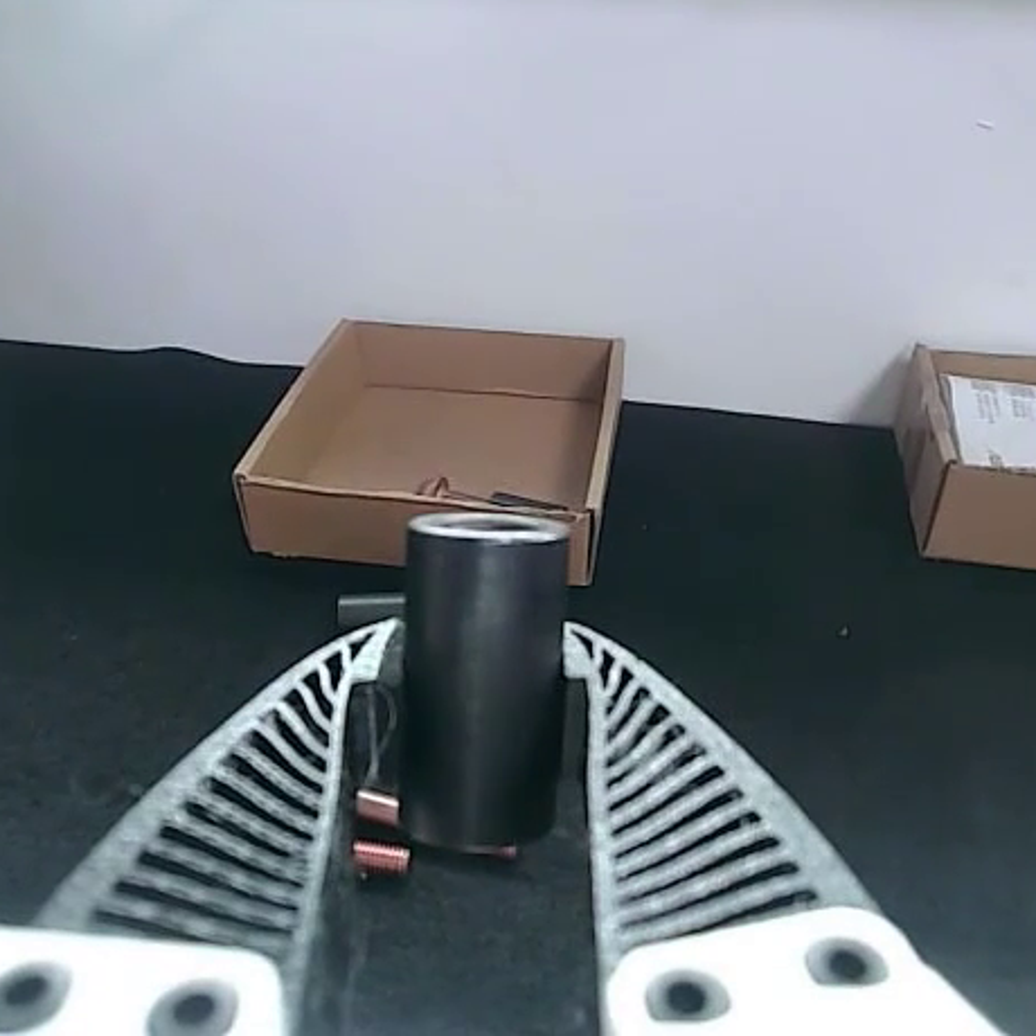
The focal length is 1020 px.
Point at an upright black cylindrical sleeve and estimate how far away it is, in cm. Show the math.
Pixel: (483, 699)
Edge pixels: (404, 681), (564, 685)
Span in pixels = √((564 - 404)² + (685 - 681)²) = 160 px
Real span ≈ 1.9 cm
Depth = focal length · real span / span in pixels = 1020 · 1.9 / 160 = 12.1 cm
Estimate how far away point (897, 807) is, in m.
0.358
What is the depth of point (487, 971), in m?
0.312
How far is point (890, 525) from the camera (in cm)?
49.6
